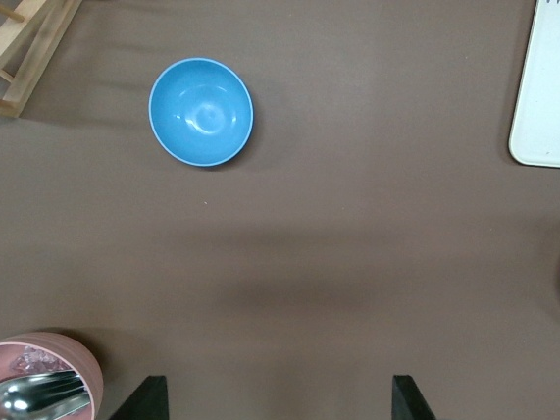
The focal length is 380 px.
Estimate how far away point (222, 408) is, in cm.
65.4
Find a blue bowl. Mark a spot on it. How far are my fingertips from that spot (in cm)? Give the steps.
Where the fingertips would meet: pixel (281, 383), depth ≈ 16.4 cm
Blue bowl: pixel (200, 102), depth ≈ 51.9 cm
Forward = object depth − fingertip depth = 51.9 − 16.4 = 35.5 cm
Right of the fingertips ≈ -13.3 cm
Down from the fingertips ≈ -25.0 cm
Straight-line distance = √(forward² + right² + down²) = √(35.5² + (-13.3)² + (-25.0)²) = 45.4 cm
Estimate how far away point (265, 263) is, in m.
0.592
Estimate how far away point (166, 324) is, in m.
0.613
